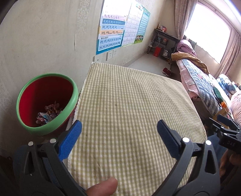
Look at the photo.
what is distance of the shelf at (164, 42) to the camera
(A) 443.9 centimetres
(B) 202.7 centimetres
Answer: (B) 202.7 centimetres
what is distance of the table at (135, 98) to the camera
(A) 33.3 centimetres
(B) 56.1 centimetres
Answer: (A) 33.3 centimetres
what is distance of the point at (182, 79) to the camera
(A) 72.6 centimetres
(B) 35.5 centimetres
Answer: (A) 72.6 centimetres
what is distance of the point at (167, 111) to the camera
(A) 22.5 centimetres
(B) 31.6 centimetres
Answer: (B) 31.6 centimetres
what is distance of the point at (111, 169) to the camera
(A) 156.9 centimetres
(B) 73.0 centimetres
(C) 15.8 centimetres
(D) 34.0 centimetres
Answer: (C) 15.8 centimetres
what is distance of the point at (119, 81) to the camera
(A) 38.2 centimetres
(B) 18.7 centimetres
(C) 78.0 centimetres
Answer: (A) 38.2 centimetres
